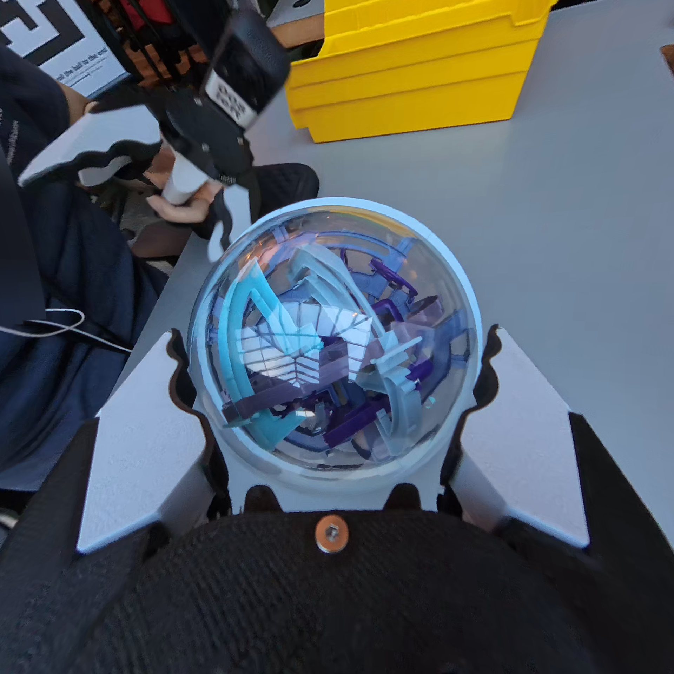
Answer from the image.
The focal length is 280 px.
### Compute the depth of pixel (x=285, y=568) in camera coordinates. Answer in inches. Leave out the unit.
1.8

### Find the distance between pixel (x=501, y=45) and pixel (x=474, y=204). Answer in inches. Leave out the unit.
6.0

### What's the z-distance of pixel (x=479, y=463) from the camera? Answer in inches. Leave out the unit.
2.6

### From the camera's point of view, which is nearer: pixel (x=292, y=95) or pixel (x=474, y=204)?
pixel (x=474, y=204)

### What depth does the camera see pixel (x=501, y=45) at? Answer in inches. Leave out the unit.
11.2

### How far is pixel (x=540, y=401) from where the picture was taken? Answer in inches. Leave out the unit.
3.2

